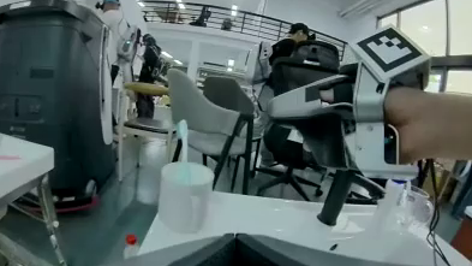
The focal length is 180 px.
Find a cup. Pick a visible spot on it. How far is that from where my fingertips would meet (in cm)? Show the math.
Where the fingertips would meet: pixel (243, 227), depth ≈ 11.0 cm
Cup: pixel (185, 194), depth ≈ 24.4 cm
Ahead = object depth − fingertip depth = 24.4 − 11.0 = 13.4 cm
Right of the fingertips ≈ -7.2 cm
Down from the fingertips ≈ 1.7 cm
Straight-line distance = √(ahead² + right² + down²) = √(13.4² + (-7.2)² + 1.7²) = 15.3 cm
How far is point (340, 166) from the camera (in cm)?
20.5
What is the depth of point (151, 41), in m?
2.877
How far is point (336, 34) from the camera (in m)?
5.427
